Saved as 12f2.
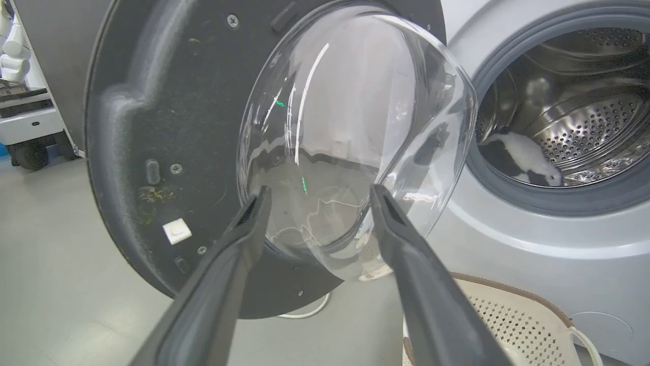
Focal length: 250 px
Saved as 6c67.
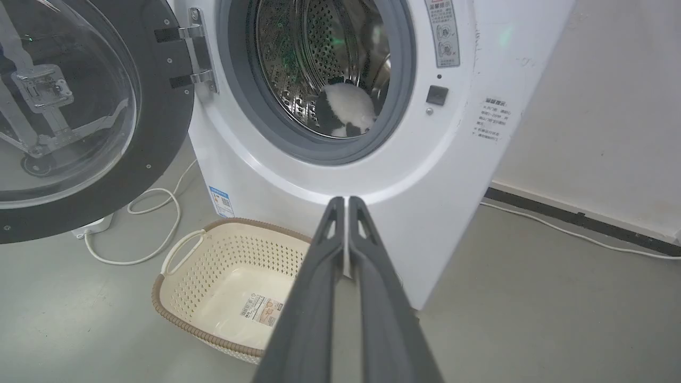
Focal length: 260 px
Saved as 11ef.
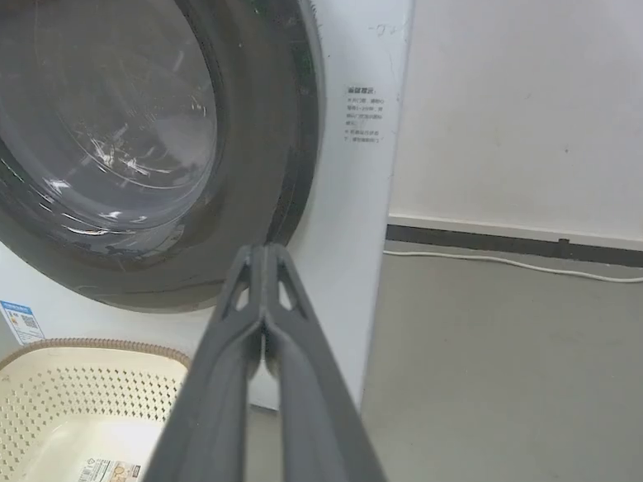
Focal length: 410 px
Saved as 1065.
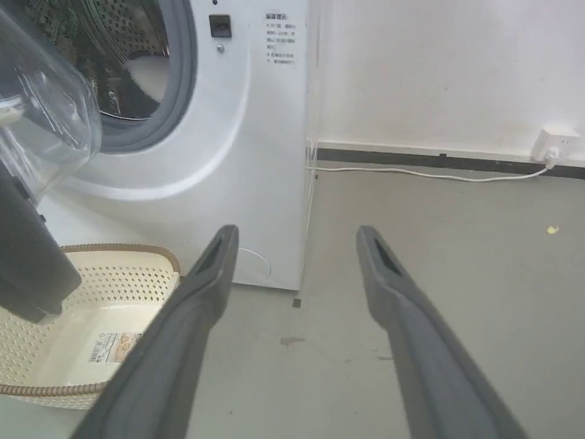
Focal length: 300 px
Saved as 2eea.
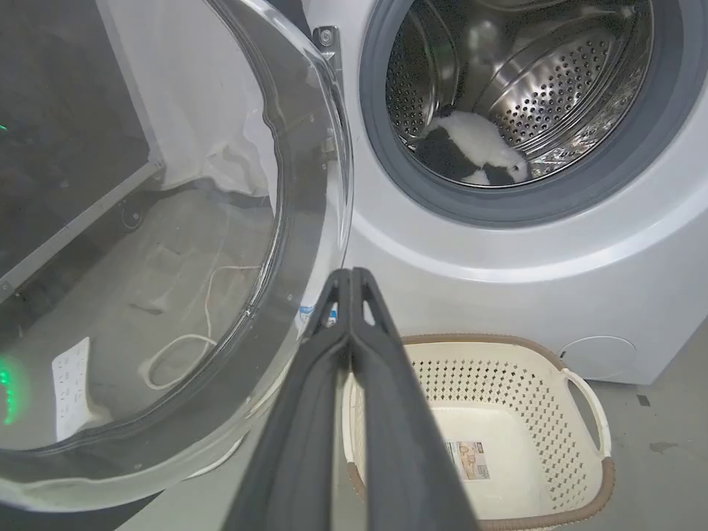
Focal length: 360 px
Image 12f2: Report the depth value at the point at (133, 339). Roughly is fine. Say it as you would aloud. fifty-seven centimetres
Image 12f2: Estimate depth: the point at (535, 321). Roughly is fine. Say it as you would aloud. forty-eight centimetres
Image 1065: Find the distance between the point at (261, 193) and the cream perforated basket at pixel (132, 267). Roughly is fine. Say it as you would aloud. thirty centimetres
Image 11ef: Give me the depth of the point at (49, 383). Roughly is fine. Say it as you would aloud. fifty-four centimetres
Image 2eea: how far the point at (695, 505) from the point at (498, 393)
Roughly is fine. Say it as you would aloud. twenty-nine centimetres
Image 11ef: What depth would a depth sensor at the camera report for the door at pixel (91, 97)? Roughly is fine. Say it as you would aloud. forty-one centimetres
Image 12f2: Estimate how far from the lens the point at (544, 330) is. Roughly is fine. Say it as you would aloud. forty-seven centimetres
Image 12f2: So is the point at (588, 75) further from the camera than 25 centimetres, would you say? yes
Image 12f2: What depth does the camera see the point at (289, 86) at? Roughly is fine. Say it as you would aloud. nineteen centimetres
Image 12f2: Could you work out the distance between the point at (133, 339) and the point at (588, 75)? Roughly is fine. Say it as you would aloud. one hundred twenty-nine centimetres
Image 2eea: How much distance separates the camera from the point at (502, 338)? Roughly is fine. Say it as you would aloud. fifty-three centimetres
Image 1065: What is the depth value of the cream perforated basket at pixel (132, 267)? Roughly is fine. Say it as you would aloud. fifty-five centimetres
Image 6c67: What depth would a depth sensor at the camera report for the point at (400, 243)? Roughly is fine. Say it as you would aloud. forty-seven centimetres
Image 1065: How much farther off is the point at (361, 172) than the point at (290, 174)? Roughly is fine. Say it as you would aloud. fifty-five centimetres
